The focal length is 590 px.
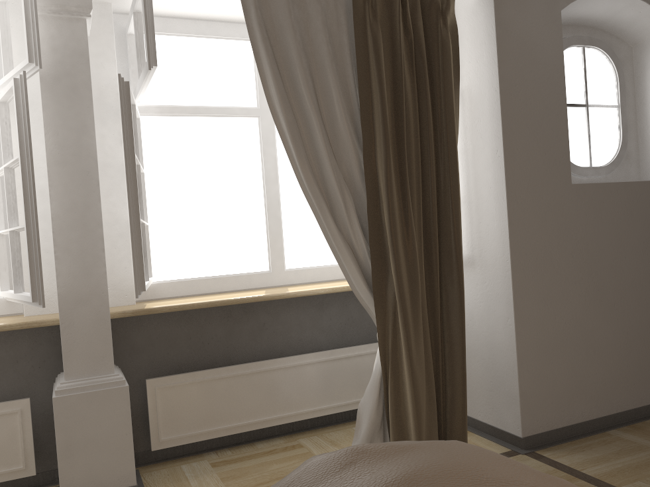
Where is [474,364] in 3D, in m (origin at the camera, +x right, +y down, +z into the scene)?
(0.78, 0.63, 3.06)

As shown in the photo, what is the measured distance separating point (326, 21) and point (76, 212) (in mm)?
1361

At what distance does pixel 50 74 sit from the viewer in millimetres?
2460

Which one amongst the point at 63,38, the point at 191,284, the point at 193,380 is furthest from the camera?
the point at 191,284

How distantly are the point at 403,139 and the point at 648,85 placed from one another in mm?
1736

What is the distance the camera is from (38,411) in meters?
2.75

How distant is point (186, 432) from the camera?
115 inches

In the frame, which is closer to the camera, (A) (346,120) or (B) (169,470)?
(A) (346,120)

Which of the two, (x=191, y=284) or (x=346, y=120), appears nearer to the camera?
(x=346, y=120)

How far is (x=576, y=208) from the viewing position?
2.93 metres

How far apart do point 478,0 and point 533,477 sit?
9.15 ft

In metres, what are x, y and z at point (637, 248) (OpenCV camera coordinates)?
(1.64, 0.03, 3.09)

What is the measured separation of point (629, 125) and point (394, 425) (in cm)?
225

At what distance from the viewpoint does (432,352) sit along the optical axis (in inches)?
109

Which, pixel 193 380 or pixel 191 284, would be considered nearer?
pixel 193 380

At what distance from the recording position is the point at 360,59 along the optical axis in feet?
8.45

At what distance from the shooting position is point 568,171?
2904mm

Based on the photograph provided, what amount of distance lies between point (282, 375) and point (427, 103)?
157cm

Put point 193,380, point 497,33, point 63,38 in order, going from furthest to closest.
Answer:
point 193,380
point 497,33
point 63,38

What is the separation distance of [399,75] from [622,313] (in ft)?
5.55

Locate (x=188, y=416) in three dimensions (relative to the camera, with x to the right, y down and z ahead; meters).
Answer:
(-0.68, 0.86, 2.92)

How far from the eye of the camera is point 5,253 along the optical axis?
2761 mm

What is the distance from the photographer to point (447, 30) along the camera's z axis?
2.73 meters
